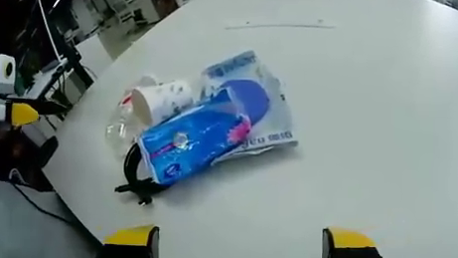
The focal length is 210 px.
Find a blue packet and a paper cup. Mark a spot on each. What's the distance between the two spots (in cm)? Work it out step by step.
Blue packet: pixel (181, 146), depth ≈ 24.1 cm
Paper cup: pixel (156, 104), depth ≈ 27.3 cm
Offset in the image plane ≈ 7.4 cm
Depth offset = 27.3 - 24.1 = 3.2 cm
Total distance = √(offset in the image plane² + depth offset²) = √(7.4² + 3.2²) = 8.1 cm
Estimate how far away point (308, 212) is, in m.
0.197
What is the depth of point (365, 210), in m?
0.178
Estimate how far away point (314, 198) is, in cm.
20.4
